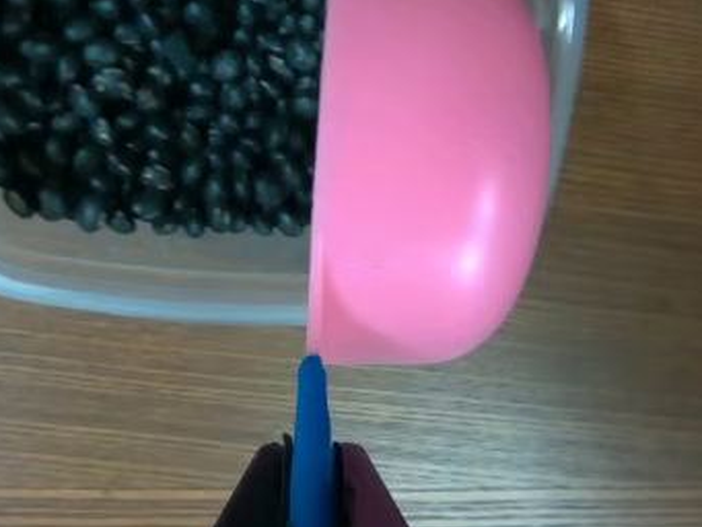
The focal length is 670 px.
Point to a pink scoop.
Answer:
(433, 171)

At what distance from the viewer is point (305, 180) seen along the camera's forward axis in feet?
0.647

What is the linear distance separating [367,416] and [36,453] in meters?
0.124

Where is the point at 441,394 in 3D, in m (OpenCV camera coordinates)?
(0.035, 0.052, 0.272)

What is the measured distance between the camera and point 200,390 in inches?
9.67

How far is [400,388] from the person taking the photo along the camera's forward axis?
0.266 meters

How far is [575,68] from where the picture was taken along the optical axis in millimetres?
165

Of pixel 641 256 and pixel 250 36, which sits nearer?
pixel 250 36

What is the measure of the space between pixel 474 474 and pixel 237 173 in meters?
0.170

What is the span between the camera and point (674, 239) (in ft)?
0.907

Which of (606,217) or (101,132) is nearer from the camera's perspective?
(101,132)

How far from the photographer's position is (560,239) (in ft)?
0.865

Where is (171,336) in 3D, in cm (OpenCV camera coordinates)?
(-6.4, 2.6, 23.7)

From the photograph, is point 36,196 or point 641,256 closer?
point 36,196

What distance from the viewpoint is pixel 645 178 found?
26.5cm

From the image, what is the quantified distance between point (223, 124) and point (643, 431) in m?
0.229

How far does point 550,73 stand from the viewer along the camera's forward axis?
0.543ft

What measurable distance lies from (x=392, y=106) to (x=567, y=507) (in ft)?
0.833
